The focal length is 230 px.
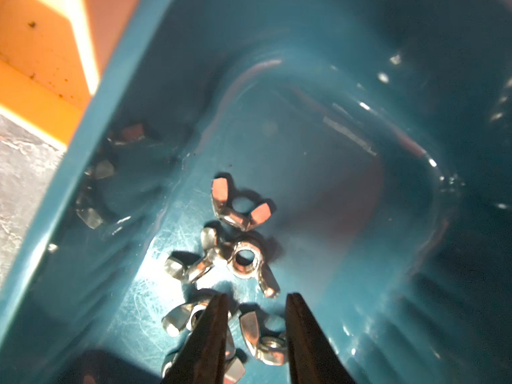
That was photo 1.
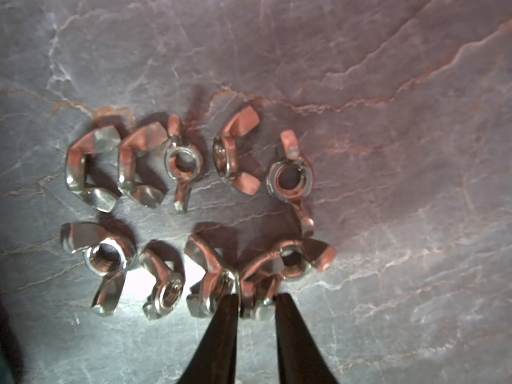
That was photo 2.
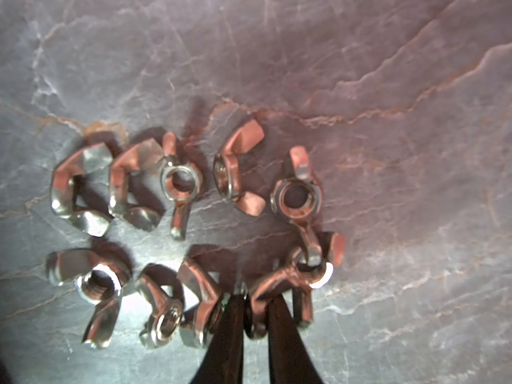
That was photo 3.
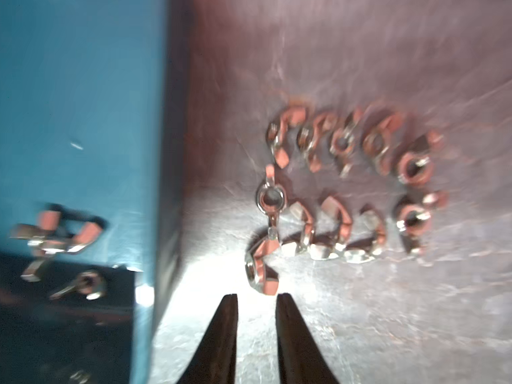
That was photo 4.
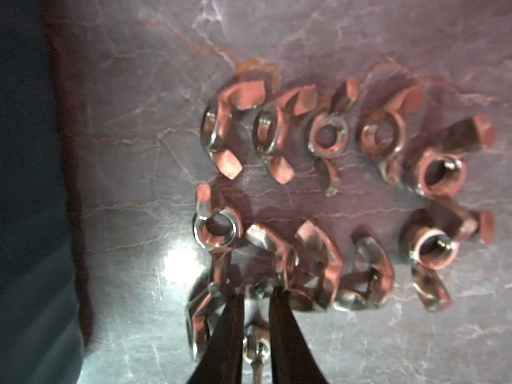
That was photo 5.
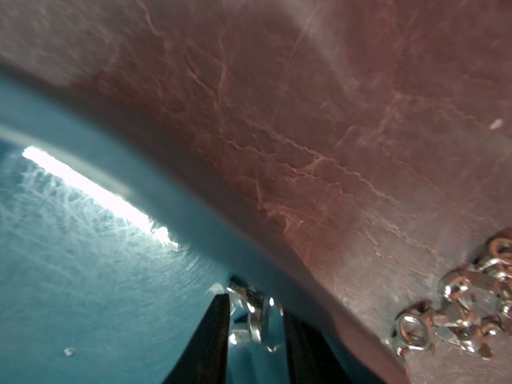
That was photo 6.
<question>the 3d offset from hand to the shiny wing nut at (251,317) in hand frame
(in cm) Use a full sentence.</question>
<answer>Reaching the shiny wing nut at (251,317) means the fingers travel 0.2 centimetres to the left, 2.3 centimetres down and 1.2 centimetres forward.</answer>
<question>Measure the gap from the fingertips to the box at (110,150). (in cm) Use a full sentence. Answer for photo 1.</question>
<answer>From the fingertips, the distance to the box at (110,150) comes to 7.8 centimetres.</answer>
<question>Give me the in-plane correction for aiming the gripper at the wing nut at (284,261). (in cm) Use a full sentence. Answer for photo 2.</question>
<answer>In the plane normal to the approach direction, the tool must move to align with the wing nut at (284,261) by 1.4 centimetres to the right and 0.8 centimetres up.</answer>
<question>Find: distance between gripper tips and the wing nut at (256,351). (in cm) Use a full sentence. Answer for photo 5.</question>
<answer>The separation between the fingertips and the wing nut at (256,351) measures 2.6 centimetres.</answer>
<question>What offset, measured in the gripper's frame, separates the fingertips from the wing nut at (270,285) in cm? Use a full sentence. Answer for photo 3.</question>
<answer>Reaching the wing nut at (270,285) means the fingers travel 0.6 centimetres to the right, 1.3 centimetres up and 0.1 centimetres forward.</answer>
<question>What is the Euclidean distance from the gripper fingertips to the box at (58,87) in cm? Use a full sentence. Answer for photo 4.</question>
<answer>Measured at the fingertips, my distance to the box at (58,87) is 16.7 centimetres.</answer>
